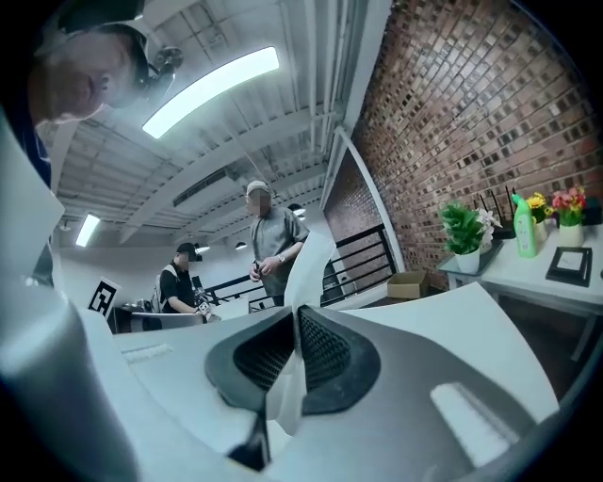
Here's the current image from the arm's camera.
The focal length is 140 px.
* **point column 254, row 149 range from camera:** 1.738 m
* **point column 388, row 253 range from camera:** 1.767 m
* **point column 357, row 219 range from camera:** 2.920 m
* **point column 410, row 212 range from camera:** 1.305 m
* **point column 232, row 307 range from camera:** 1.228 m
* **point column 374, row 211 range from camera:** 2.104 m
